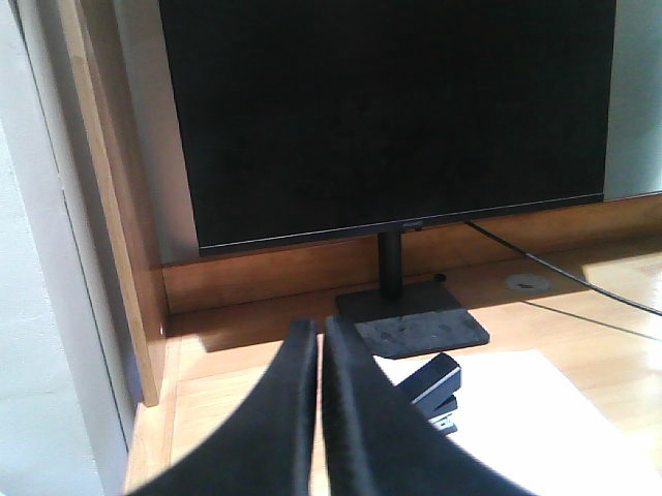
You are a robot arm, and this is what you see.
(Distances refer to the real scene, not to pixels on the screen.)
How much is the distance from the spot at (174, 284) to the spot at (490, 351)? 449 millimeters
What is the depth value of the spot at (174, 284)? 755 millimeters
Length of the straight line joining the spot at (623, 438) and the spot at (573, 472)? 75 millimeters
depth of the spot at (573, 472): 454 millimeters
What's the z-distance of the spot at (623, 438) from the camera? 487 millimeters
